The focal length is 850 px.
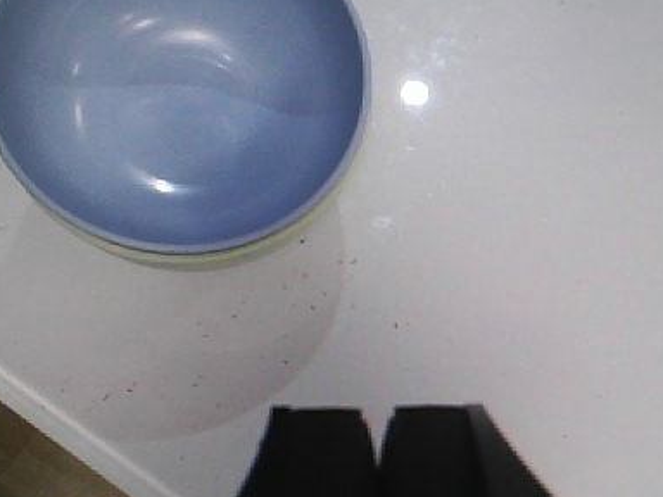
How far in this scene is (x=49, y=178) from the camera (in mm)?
308

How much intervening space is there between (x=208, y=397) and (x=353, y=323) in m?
0.064

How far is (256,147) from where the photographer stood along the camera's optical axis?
354 millimetres

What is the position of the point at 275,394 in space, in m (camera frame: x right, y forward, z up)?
(-0.022, 0.333, -0.057)

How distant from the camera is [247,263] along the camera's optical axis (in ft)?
1.160

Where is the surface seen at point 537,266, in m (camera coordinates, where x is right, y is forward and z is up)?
(0.087, 0.357, -0.008)

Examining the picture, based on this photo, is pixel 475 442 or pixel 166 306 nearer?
pixel 475 442

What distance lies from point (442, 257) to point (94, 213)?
0.142 m

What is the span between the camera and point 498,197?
0.369 m

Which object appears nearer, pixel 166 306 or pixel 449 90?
pixel 166 306

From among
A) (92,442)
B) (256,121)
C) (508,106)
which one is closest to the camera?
(92,442)

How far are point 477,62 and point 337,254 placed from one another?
11.7cm

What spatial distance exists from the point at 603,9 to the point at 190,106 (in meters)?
0.205

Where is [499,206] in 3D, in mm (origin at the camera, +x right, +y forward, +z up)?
(73, 367, 18)

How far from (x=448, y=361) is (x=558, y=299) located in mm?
55

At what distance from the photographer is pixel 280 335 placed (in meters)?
0.342

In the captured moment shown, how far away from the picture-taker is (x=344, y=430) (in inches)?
4.19

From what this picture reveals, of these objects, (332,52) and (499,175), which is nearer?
(332,52)

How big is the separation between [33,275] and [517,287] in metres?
0.198

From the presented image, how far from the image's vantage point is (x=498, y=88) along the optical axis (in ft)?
1.279

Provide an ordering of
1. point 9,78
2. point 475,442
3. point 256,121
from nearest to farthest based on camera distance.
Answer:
point 475,442, point 9,78, point 256,121

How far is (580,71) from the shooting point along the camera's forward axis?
0.395 m

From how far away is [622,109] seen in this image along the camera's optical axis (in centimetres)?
38.8
